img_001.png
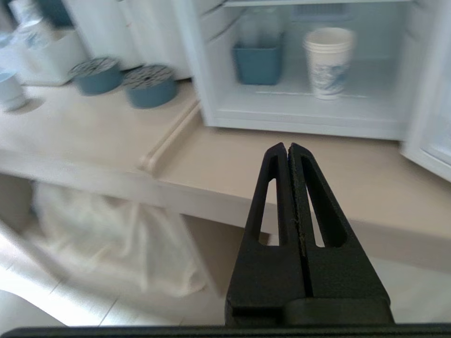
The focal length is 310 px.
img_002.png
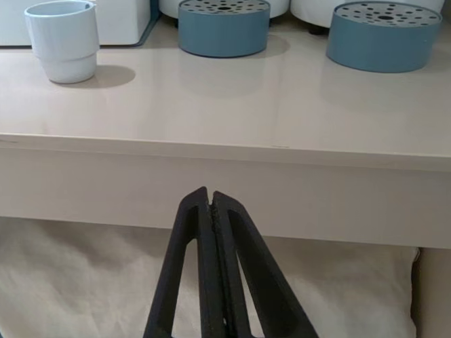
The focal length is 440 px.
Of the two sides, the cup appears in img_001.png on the right.
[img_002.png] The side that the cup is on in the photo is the left.
